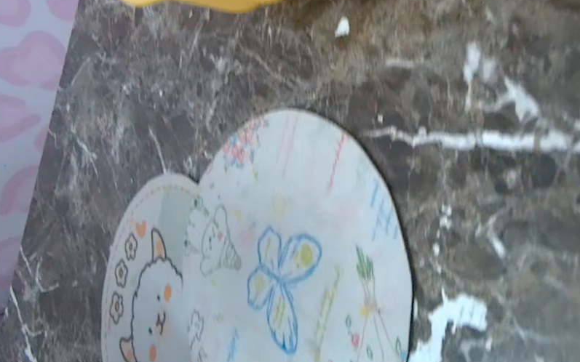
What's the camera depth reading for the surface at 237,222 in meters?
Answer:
about 0.317m
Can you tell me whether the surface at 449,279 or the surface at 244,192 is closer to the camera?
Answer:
the surface at 449,279
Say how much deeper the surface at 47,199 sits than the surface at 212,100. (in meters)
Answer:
about 0.204m
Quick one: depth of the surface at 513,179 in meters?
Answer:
about 0.183m
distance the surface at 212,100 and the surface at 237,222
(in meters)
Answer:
about 0.084m
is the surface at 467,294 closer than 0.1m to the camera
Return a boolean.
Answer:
false
